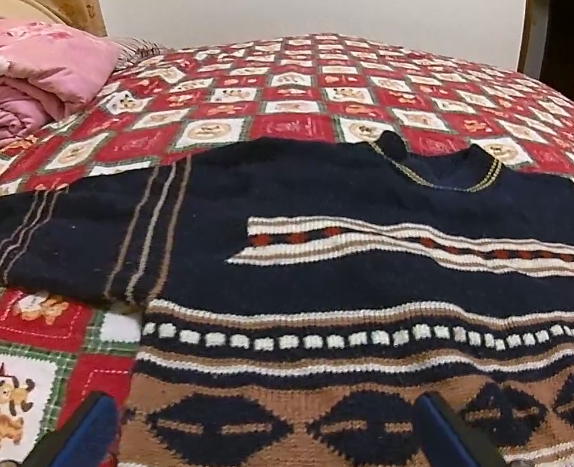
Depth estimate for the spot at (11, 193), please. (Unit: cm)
33.4
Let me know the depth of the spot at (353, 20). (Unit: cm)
171.3
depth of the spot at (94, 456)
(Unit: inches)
3.1
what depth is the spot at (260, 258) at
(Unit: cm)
22.8
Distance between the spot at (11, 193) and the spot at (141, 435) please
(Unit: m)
0.366
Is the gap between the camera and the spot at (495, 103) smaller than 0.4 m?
no
